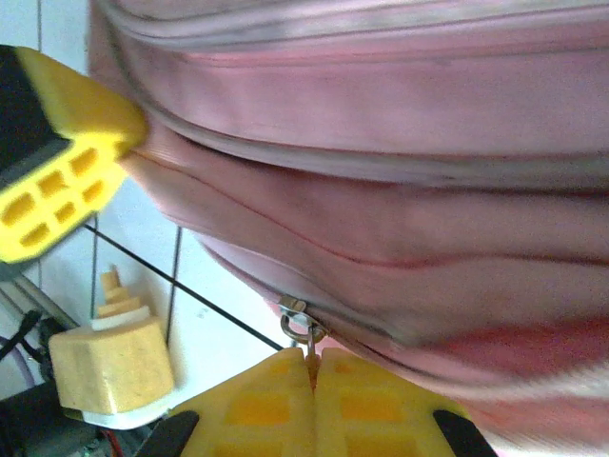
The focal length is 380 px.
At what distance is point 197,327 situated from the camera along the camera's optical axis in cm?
24.1

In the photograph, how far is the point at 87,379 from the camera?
0.768 feet

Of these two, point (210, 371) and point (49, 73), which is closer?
point (49, 73)

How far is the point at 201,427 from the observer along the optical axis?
0.194 feet

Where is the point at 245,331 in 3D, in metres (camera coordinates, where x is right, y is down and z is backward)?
(-0.034, 0.057, -0.217)

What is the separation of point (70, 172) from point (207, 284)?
12.7 centimetres

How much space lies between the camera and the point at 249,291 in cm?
21.0

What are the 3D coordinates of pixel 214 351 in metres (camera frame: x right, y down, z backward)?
(-0.056, 0.075, -0.235)

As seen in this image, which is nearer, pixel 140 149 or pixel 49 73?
pixel 49 73

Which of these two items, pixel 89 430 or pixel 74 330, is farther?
pixel 89 430

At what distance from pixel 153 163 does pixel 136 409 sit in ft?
0.55

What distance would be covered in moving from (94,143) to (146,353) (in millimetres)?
164

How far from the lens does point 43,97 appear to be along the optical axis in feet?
0.34

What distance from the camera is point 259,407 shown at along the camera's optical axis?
71 mm

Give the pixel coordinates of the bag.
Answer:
(381, 171)

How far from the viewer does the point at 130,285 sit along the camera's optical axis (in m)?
0.28

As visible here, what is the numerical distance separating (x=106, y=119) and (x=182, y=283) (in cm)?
14.4

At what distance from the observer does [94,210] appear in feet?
0.46
